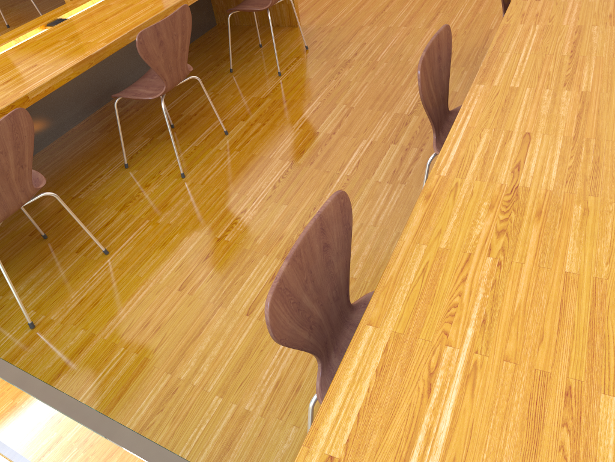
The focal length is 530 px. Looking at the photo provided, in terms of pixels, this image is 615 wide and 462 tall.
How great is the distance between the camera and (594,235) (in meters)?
1.08

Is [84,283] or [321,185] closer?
[84,283]

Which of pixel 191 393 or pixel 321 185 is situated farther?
pixel 321 185

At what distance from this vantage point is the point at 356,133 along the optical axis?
2.69m

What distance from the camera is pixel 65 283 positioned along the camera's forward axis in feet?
6.94

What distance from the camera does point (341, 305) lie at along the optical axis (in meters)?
1.22

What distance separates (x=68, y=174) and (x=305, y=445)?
2.39m

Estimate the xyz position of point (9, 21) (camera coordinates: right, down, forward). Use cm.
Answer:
(-209, -147, 374)

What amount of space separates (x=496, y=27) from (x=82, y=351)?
10.2 ft

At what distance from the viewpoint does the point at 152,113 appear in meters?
3.18

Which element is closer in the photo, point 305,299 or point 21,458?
point 305,299

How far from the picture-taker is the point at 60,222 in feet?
7.99

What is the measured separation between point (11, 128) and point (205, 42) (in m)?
2.49

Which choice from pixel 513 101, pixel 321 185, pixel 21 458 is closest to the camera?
pixel 21 458

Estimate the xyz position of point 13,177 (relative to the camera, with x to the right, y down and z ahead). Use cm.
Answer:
(-99, -18, 179)

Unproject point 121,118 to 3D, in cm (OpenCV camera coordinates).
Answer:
(-111, -67, 318)

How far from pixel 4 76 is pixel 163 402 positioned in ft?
5.14

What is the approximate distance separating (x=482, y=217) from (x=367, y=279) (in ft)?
2.58

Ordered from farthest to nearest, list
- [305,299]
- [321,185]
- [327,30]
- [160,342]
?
[327,30]
[321,185]
[160,342]
[305,299]

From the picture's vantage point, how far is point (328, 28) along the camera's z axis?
385 cm

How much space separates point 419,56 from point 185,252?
200cm

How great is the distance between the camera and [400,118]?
8.99 feet

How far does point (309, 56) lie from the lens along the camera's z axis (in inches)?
138
